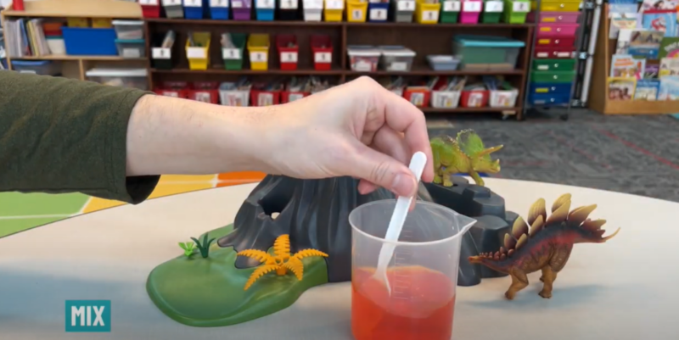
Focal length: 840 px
| the teal bin at pixel (486,52) depth estimate (feet) | 14.0 |
| pixel (618,245) depth estimate (feet) | 6.3 |
| the display rack at pixel (341,41) depth estimate (feet) | 13.8 |
| the blue bin at pixel (89,41) depth estimate (feet) | 13.4 |
| pixel (269,286) depth estimate (feet) | 5.8 |
| pixel (674,267) depth estimate (feet) | 6.1 |
| pixel (60,30) depth (from camera) (feet) | 13.4 |
